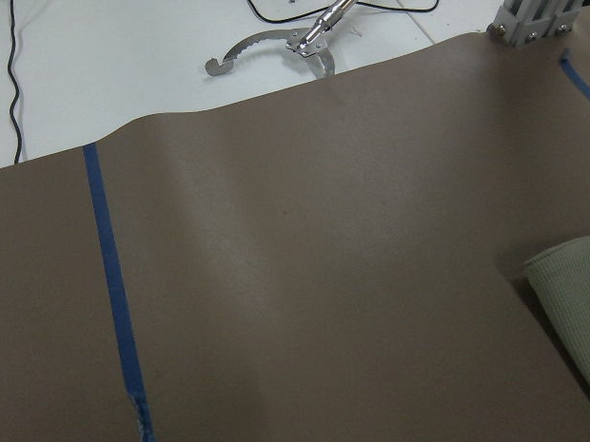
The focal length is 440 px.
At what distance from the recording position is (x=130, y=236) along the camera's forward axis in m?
0.302

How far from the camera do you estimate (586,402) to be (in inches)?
9.60

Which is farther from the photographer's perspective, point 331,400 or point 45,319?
point 45,319

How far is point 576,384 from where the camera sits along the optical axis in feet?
0.817

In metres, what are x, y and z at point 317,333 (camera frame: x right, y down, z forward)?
(0.013, 0.068, 0.266)

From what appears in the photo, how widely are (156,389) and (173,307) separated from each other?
0.049 metres

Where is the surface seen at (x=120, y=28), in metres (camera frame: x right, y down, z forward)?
(-0.232, -0.255, 0.586)

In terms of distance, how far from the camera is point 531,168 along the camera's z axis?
32.9 cm

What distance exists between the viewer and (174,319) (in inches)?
10.69

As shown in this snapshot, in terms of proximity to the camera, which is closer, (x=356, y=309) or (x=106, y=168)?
(x=356, y=309)

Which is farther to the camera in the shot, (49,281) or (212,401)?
(49,281)

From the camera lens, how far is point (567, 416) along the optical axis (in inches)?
9.44

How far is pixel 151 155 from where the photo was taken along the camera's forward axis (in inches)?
13.29

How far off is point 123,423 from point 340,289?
146 mm

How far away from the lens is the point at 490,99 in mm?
366

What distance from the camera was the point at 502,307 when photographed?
27.3cm

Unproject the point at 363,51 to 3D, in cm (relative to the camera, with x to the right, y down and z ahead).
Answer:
(8.6, -21.4, 56.1)

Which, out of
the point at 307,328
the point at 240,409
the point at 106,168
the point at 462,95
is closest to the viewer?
the point at 240,409

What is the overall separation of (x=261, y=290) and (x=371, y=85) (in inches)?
8.08

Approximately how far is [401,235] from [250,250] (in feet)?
0.335

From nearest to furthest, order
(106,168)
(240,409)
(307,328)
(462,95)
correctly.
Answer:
1. (240,409)
2. (307,328)
3. (106,168)
4. (462,95)

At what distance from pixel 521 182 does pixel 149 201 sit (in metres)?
0.269

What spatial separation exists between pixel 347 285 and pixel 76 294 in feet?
0.568
